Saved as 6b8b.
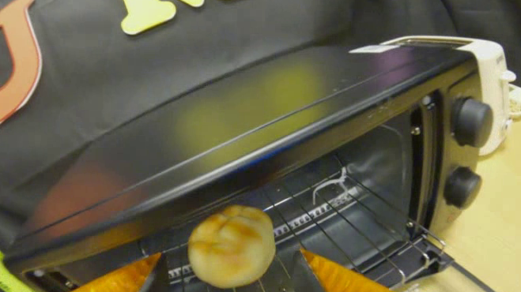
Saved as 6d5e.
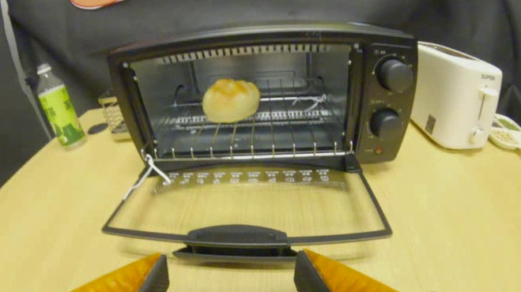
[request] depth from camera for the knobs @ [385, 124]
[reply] 10.0 inches.
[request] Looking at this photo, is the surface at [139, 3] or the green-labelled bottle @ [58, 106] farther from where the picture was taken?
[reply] The surface at [139, 3].
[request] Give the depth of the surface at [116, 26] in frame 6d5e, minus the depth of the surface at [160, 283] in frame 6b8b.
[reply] 16.2 inches.
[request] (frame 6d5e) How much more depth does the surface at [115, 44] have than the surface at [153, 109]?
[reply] 10.0 inches.
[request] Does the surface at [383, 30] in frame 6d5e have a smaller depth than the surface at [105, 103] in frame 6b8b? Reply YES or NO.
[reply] YES.
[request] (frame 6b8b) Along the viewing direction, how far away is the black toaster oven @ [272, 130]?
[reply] 4.0 inches.
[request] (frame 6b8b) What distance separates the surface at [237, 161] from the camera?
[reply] 3.4 inches.
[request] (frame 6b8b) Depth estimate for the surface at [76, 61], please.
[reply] 14.4 inches.
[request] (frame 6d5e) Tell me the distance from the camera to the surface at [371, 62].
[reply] 8.9 inches.
